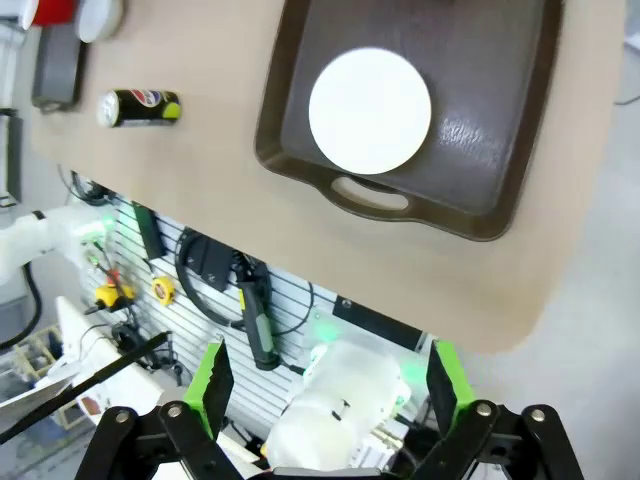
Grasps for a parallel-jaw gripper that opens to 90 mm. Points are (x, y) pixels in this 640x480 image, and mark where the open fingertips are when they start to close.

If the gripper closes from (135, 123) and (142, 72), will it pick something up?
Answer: No

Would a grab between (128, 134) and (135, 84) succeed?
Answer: Yes

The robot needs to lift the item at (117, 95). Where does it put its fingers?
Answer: [[124, 134], [127, 82]]

